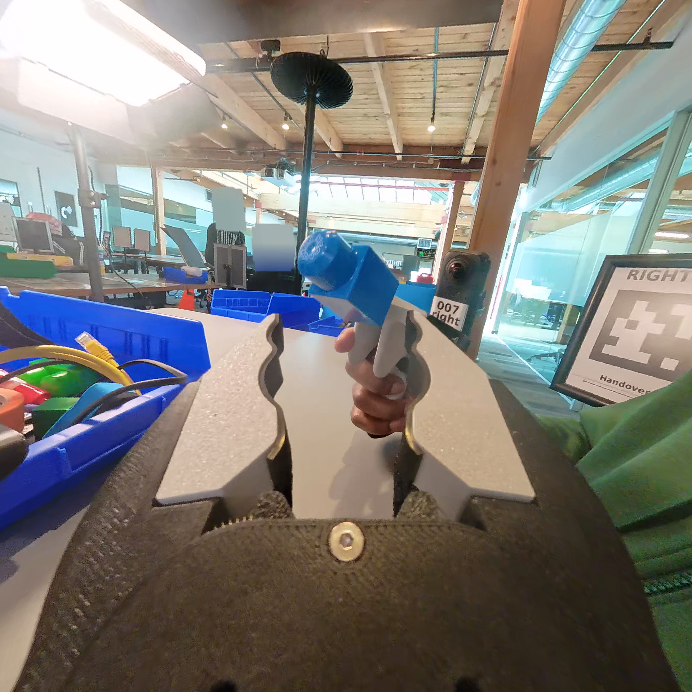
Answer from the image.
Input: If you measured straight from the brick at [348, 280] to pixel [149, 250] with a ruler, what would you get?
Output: The distance is about 578.8 centimetres.
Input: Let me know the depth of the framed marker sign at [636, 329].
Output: About 55.4 centimetres.
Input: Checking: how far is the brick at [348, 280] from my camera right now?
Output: It's about 14.7 centimetres away.
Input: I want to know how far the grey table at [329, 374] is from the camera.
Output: About 47.9 centimetres from the camera.
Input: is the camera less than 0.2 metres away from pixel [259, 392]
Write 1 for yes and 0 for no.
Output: 1
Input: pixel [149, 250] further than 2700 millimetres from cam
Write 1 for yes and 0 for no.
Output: 1
